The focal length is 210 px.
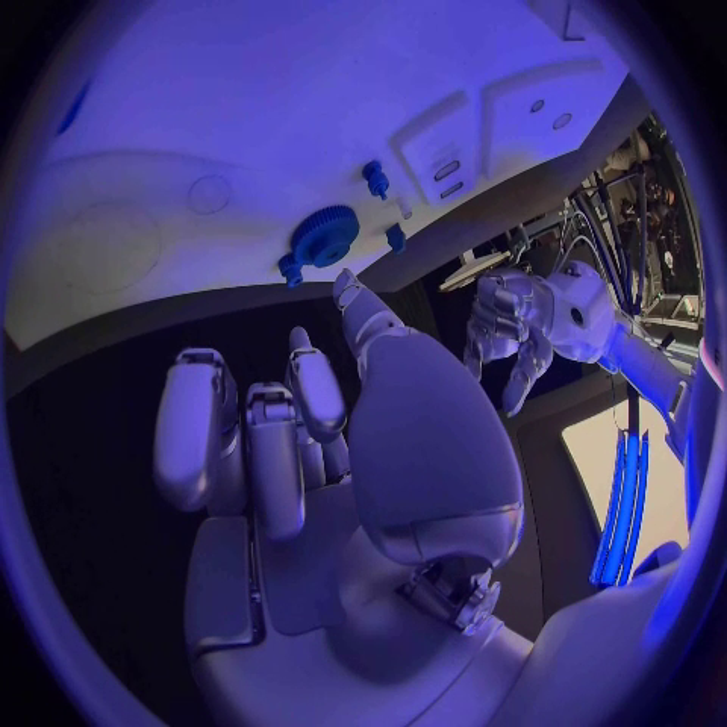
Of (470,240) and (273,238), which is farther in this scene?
(470,240)

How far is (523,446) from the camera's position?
1939 millimetres

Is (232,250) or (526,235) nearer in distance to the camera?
(232,250)

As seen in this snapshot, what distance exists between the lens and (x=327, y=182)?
11.1cm

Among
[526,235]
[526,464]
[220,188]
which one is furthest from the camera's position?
[526,464]

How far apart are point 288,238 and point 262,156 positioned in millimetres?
78

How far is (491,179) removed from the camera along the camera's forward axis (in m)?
0.162

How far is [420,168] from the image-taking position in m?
0.117

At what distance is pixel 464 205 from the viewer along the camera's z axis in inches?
8.55

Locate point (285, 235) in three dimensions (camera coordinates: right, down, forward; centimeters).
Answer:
(-5.7, -8.1, 14.3)

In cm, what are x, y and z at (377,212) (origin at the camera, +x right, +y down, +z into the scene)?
(1.9, -11.3, 17.1)

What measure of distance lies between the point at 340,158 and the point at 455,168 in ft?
0.327

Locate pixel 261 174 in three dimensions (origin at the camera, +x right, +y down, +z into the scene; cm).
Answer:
(-5.0, -7.8, 8.1)

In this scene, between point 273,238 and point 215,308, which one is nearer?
point 273,238

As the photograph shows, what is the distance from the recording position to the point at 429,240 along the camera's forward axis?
1.017 ft

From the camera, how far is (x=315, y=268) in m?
0.228

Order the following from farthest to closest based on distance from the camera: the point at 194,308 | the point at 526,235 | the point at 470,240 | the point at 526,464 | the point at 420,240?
1. the point at 526,464
2. the point at 526,235
3. the point at 470,240
4. the point at 420,240
5. the point at 194,308

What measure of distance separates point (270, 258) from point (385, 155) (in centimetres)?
11.4

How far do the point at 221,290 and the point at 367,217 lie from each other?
0.148 m

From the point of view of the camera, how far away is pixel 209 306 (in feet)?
0.584

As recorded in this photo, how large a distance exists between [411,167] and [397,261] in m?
0.252

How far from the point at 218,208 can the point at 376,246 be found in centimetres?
19.8

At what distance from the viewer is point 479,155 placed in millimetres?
119
